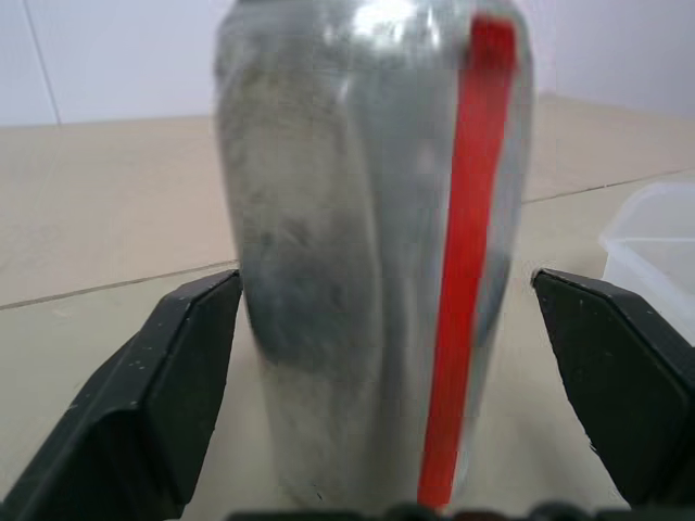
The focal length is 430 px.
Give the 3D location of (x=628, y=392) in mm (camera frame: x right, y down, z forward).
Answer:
(46, 21, 69)

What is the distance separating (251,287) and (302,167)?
1.03 inches

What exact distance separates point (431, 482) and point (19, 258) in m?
0.219

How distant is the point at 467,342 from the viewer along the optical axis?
74 millimetres

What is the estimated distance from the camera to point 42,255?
8.29 inches

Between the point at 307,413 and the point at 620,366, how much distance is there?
0.184 ft

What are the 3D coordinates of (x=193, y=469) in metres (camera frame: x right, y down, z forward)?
(-0.025, 0.034, 0.070)

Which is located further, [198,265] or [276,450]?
[198,265]

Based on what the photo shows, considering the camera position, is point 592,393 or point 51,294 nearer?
point 592,393

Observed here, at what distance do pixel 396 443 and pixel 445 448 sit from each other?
0.036 feet

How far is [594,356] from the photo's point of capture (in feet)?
0.253

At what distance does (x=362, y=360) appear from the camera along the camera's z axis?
0.072 metres

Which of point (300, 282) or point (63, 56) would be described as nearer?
point (300, 282)

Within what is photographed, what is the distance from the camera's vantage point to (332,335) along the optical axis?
73mm

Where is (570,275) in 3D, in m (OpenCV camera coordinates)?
(0.048, 0.003, 0.092)

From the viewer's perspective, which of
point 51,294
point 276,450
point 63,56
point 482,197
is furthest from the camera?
point 63,56

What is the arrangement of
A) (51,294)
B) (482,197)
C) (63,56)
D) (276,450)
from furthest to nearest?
(63,56)
(51,294)
(276,450)
(482,197)

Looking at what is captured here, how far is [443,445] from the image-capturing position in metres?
0.082

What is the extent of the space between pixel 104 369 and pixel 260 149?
4.0 cm

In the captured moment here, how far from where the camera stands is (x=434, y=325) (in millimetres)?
68

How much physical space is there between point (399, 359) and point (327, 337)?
1.3 centimetres

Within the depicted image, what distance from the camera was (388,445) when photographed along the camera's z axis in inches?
3.09

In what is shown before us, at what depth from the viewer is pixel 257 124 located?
0.066m
